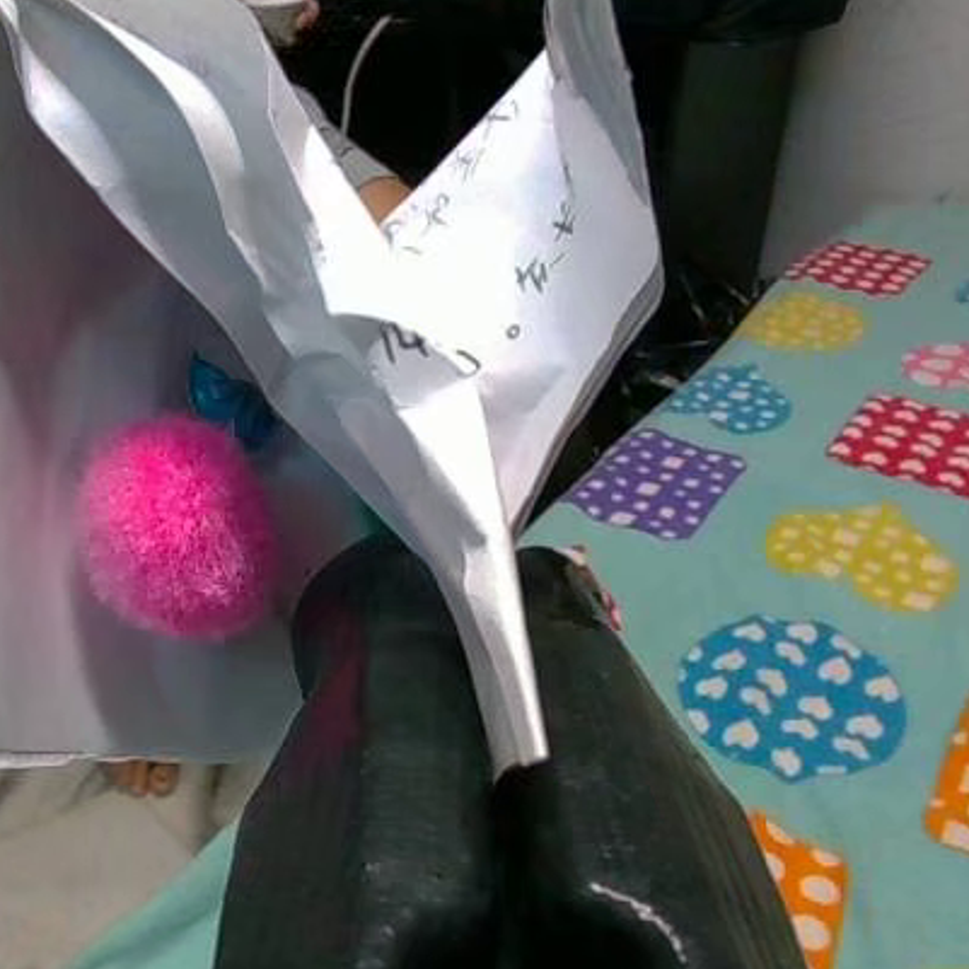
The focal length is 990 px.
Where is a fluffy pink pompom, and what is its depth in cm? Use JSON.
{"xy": [177, 523], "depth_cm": 9.7}
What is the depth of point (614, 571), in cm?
66.3
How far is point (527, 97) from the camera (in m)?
0.11
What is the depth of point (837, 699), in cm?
56.2
